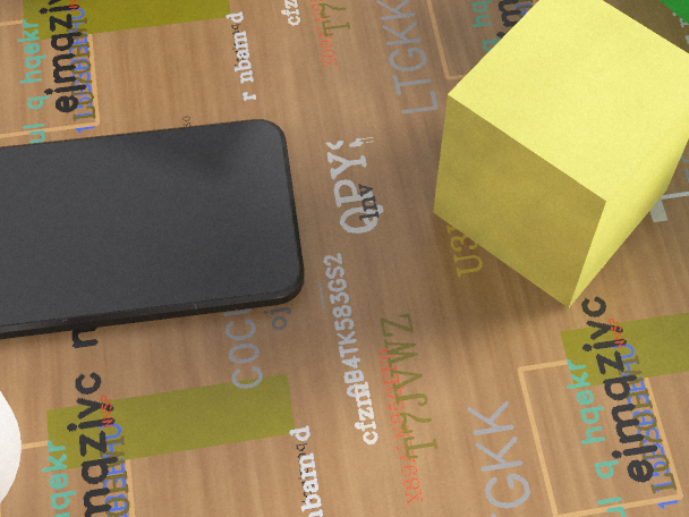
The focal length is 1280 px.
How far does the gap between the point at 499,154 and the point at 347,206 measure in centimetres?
8.0

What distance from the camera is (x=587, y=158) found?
396 mm

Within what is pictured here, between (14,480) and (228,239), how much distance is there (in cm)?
10.9

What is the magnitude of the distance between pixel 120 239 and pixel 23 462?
8.4 cm

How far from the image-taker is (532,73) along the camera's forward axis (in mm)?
411

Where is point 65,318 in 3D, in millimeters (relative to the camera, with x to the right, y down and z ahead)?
(-96, 20, 443)

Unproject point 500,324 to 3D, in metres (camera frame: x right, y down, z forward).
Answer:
(0.055, 0.023, 0.451)

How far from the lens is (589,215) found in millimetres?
401

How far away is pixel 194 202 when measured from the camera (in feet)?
1.52

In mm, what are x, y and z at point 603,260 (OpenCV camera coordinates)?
(92, 1, 453)

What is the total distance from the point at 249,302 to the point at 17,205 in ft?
0.30

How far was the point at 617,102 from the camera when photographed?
0.41 m

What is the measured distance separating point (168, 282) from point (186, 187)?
0.128ft

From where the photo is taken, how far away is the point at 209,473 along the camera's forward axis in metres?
0.42

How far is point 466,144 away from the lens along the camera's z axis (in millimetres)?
421

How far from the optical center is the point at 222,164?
47.2 cm

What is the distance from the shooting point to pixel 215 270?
45.2 cm
